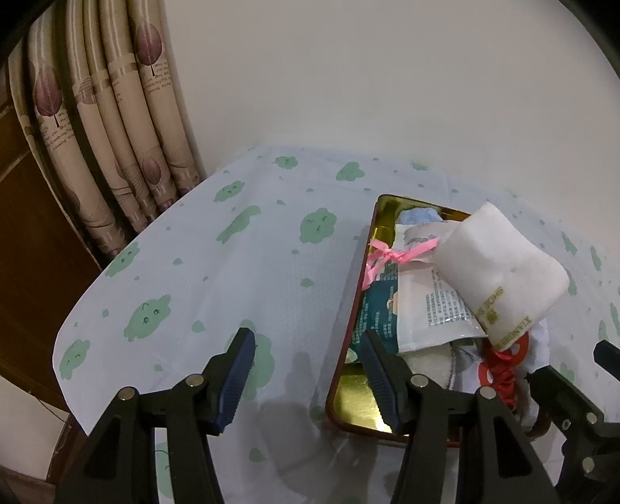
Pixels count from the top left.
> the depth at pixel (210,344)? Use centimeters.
18.4 cm.
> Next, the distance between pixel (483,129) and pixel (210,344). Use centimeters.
51.9 cm.
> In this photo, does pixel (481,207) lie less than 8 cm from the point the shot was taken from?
No.
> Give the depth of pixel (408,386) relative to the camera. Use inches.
2.7 in.
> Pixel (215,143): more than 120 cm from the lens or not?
No.
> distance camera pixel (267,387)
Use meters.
0.160 m.
